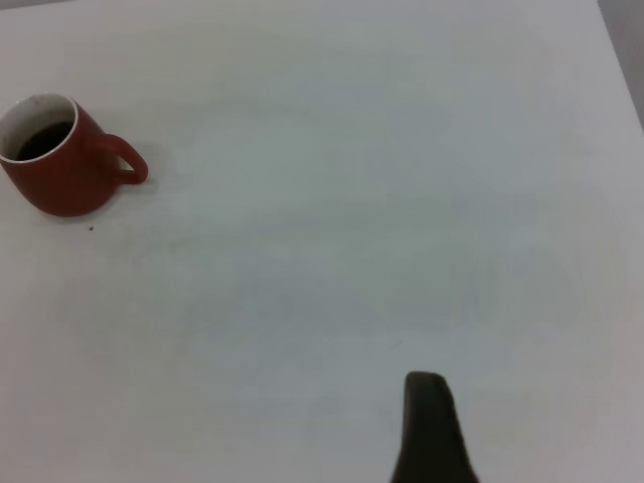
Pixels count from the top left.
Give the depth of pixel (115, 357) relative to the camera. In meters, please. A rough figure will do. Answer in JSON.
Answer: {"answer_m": 0.52}
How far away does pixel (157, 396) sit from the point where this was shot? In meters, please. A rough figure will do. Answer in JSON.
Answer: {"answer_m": 0.50}
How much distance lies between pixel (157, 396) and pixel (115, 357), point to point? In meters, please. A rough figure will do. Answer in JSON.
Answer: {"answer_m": 0.05}
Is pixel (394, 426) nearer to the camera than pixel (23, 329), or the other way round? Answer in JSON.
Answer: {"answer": "pixel (394, 426)"}
